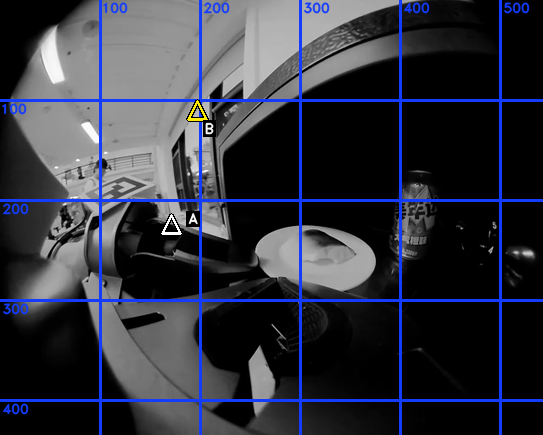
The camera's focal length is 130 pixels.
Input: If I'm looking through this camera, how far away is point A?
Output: 0.08 m
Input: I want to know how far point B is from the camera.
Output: 1.34 m
